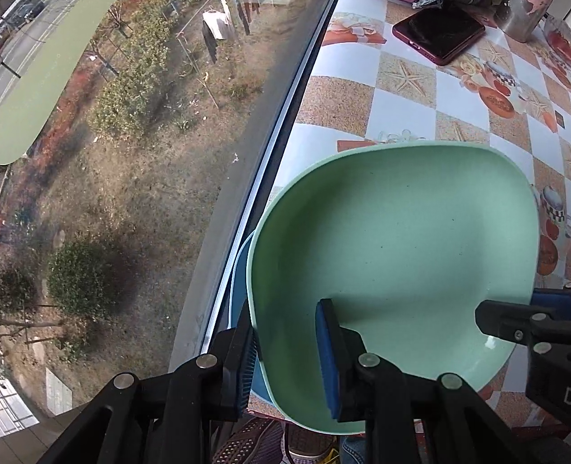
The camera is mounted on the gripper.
> Camera distance of the spot at pixel 119,318, in inches?
40.4 inches.
> quick check: the spot at pixel 143,355 or the spot at pixel 425,374 closer to cam?
The spot at pixel 425,374.
> Please report the distance between the lens and the spot at pixel 458,202. Use inches.
4.4 inches.
> What's the as-the-crow-flies distance from the spot at pixel 236,452 to the spot at pixel 400,260, in inches?
21.5 inches.
> What is the direct line distance between the spot at pixel 425,374 and the spot at pixel 119,318, in inches?
49.3 inches.
